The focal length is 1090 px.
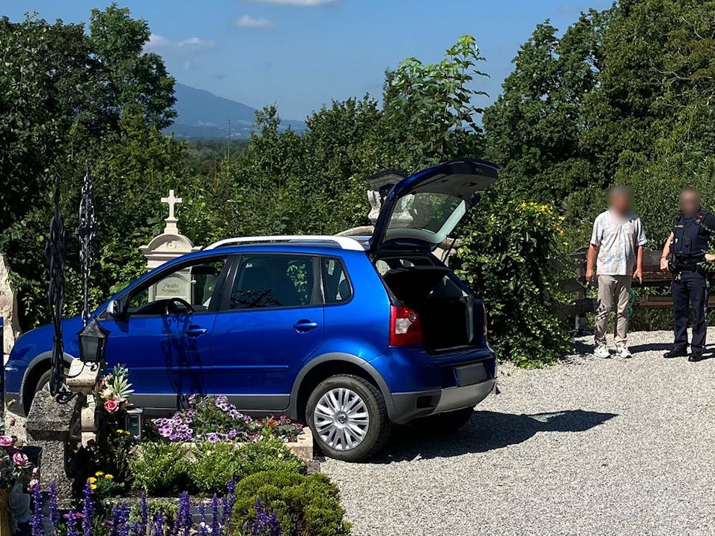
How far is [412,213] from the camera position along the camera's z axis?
9104mm

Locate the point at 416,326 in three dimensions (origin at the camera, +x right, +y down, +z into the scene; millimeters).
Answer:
(443, 441, 8224)

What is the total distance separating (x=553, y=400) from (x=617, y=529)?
4.04m

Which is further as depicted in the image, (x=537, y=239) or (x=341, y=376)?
(x=537, y=239)

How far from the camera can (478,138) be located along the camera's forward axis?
1475 cm

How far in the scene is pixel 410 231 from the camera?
9.01 m

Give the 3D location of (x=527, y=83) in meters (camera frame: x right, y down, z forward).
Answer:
(6.38, -6.94, 41.35)

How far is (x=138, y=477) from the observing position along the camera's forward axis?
652 centimetres

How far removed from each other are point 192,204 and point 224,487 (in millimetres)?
9909

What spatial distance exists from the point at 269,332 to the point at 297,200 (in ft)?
27.9

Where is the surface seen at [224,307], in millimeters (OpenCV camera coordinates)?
(-1062, 315, 8739)

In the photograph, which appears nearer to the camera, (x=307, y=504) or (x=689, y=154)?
(x=307, y=504)

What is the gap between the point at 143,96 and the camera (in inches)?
2139

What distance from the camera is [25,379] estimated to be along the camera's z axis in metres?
9.16

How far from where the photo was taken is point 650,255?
15.9 meters

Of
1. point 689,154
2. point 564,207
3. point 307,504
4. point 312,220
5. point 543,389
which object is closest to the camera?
point 307,504

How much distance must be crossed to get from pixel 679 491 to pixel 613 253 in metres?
5.49

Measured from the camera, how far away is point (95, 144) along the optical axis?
77.5ft

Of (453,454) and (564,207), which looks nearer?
(453,454)

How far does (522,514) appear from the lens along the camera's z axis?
7188mm

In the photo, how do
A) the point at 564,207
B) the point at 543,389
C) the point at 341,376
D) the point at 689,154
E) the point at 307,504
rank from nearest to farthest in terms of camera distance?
the point at 307,504, the point at 341,376, the point at 543,389, the point at 689,154, the point at 564,207

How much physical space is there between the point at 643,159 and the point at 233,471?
30381mm

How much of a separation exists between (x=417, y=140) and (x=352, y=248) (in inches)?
251
